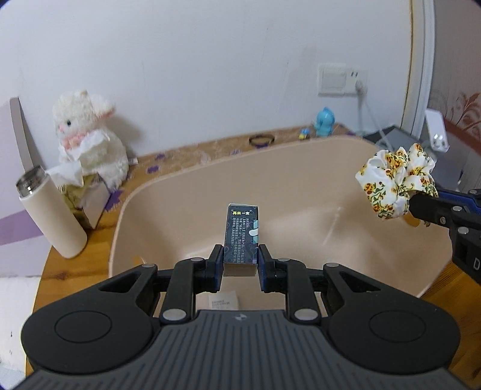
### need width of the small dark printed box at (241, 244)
2.2 cm

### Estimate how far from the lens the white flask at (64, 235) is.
26.8 cm

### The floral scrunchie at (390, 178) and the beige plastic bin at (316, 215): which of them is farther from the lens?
the beige plastic bin

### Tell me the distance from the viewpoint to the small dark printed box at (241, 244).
14.5 cm

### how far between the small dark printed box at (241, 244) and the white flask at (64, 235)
30.8 cm

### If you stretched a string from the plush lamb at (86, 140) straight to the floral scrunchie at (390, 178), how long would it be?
46.9 cm

